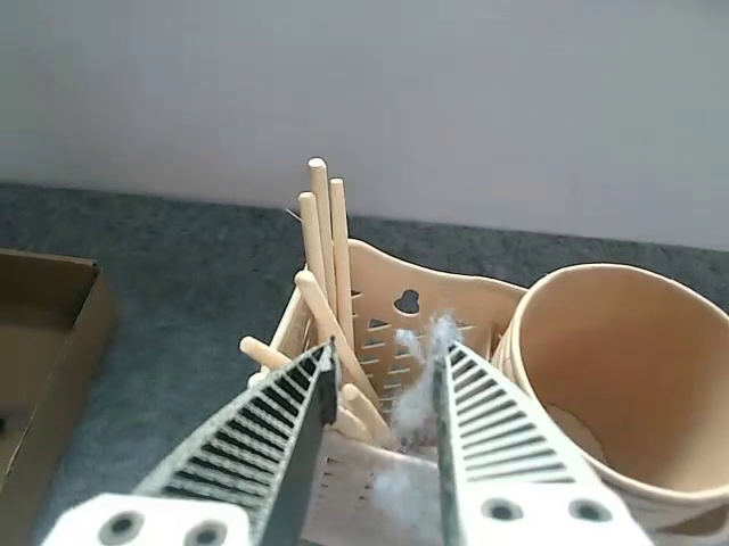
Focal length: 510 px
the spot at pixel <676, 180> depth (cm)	41.7
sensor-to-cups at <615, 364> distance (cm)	20.0
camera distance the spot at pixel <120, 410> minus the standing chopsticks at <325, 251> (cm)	11.8
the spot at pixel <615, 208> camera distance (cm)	43.9
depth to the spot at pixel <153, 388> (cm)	31.6
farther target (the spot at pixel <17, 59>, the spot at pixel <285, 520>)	spot at pixel <17, 59>
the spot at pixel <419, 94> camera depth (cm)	36.1
